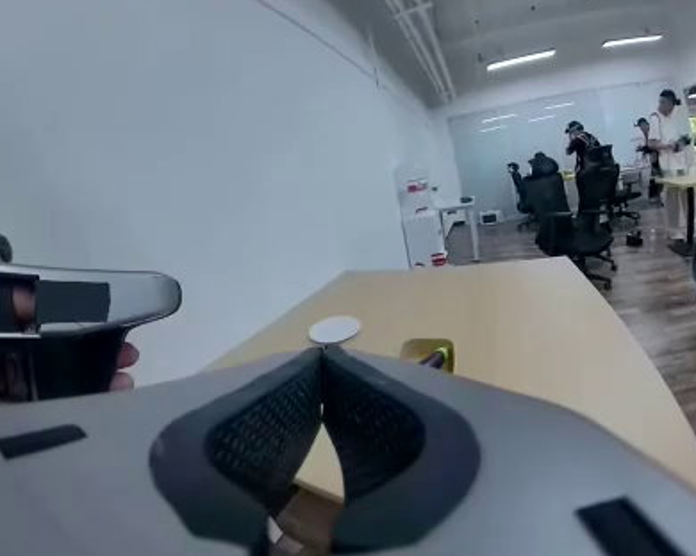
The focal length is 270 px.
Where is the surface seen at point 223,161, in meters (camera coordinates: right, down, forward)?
(-0.384, -0.347, 0.718)

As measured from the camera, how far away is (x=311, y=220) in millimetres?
1122

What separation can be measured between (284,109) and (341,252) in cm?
72.8

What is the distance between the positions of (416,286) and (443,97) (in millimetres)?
4448

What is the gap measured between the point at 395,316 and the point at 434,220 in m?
1.539

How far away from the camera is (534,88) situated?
348.1 centimetres

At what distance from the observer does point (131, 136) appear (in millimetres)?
465

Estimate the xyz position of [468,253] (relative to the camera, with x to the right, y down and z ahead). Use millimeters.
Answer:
(1537, -264, 3313)

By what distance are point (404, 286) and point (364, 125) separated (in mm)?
1241

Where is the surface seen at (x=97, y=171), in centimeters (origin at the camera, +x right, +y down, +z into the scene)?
(-54.9, -20.1, 41.5)

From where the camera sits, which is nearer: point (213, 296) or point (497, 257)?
point (213, 296)

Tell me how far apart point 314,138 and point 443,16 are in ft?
11.984

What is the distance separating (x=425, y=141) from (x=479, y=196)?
1.833m

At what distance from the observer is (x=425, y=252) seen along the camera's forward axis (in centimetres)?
222.9

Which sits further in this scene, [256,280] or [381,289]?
[381,289]

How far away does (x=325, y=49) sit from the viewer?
123.5 cm

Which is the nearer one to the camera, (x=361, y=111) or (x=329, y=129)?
(x=329, y=129)

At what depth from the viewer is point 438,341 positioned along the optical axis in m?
0.580

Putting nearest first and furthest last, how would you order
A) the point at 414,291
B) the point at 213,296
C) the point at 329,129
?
the point at 213,296, the point at 414,291, the point at 329,129

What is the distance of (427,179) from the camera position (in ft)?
6.786

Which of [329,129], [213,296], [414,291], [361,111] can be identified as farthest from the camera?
[361,111]

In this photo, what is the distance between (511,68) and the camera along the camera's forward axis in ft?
11.415

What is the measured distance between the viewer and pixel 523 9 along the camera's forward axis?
7.726 feet
